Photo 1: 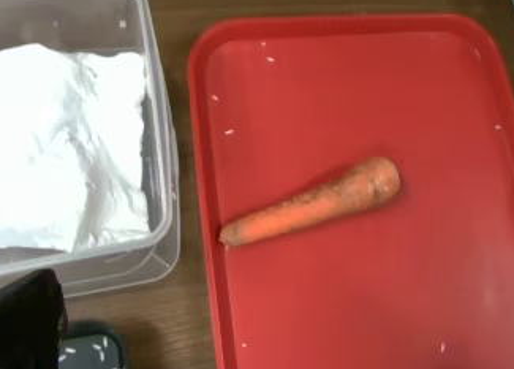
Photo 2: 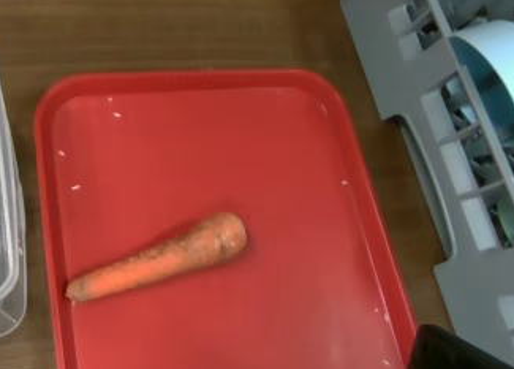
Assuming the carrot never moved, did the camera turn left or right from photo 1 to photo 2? right
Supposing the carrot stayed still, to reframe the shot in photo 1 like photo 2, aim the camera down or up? up
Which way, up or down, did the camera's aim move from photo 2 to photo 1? down
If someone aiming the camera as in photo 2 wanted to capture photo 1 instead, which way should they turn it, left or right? left
